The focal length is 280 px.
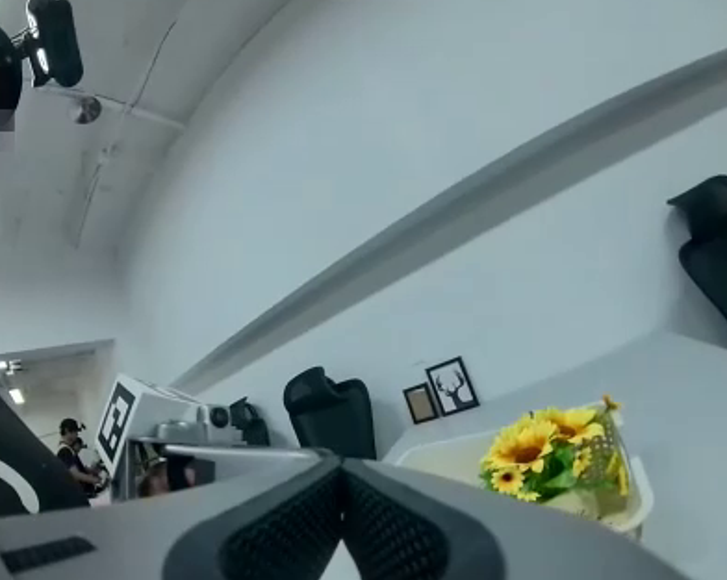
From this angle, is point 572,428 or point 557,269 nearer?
point 572,428

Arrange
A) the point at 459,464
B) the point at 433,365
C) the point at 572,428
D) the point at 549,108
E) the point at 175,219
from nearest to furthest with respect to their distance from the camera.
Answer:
the point at 572,428, the point at 459,464, the point at 549,108, the point at 433,365, the point at 175,219

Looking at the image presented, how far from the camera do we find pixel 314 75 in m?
1.09

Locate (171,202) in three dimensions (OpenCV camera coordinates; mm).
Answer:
(-1264, -610, 1633)

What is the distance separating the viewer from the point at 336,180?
1.03 metres

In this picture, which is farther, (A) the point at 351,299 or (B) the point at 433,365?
(A) the point at 351,299

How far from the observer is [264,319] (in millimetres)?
1278

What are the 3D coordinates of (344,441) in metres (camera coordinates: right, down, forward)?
(-0.073, 0.580, 0.975)

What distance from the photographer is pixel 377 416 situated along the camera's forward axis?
108.9cm

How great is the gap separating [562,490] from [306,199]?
1.13 metres

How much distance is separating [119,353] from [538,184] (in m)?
2.97

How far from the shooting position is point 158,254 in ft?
5.63

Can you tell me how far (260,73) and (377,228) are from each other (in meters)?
1.14

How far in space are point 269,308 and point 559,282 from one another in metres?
1.11

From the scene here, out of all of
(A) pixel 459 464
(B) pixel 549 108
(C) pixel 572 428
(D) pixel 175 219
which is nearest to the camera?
(C) pixel 572 428

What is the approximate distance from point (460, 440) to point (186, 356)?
1.72 metres

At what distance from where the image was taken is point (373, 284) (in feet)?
3.62

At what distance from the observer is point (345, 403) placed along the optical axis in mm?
990

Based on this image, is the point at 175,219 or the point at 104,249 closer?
the point at 175,219

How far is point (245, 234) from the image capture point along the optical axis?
4.150ft

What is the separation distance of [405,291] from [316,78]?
99.6cm

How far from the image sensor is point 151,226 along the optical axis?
178.7 centimetres

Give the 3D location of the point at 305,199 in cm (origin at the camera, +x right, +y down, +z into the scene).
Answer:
(-23.1, -36.7, 109.9)
